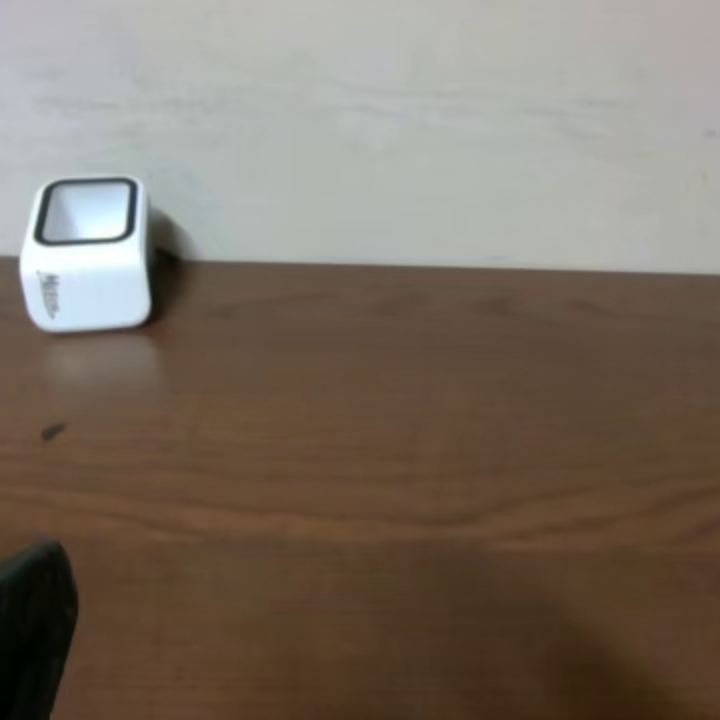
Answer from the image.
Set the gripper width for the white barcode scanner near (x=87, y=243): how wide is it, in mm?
~89 mm
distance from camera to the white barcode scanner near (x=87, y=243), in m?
~0.476 m
